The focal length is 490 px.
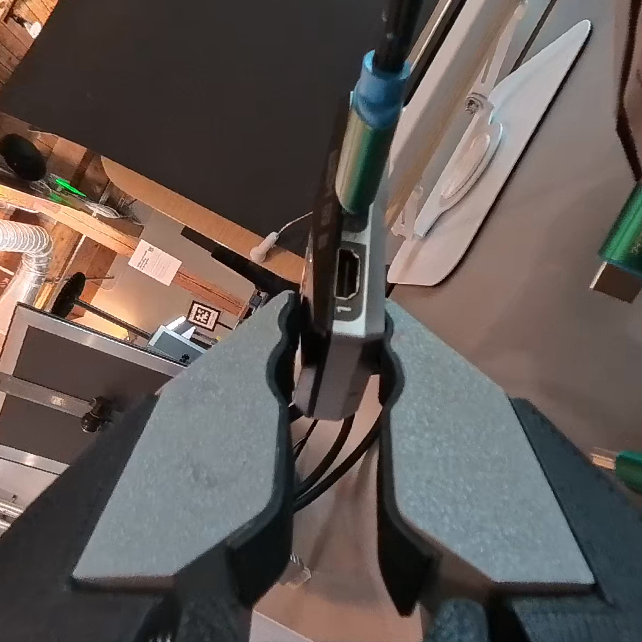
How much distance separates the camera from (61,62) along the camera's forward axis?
47.8cm

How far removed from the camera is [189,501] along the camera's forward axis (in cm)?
7.3

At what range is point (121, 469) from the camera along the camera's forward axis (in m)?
0.079

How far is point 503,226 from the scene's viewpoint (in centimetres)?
32.6

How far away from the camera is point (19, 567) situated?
0.065 metres

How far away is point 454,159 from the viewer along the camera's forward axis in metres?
0.489

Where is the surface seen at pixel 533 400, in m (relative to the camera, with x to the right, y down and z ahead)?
(0.092, 0.035, 0.207)

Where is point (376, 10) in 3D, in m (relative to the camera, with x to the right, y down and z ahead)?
(0.035, -0.192, 0.317)

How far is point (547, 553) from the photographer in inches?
2.52

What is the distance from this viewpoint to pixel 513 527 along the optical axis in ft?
0.222

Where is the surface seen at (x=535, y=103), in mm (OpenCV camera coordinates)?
(164, -164, 378)

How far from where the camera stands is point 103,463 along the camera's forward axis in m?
0.080
